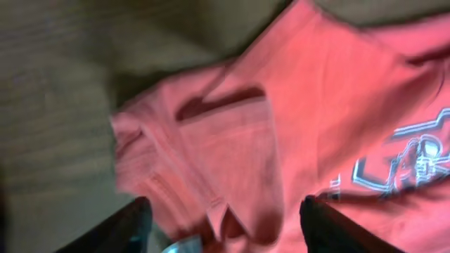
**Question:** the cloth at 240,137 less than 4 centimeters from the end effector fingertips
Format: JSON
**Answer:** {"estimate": false}

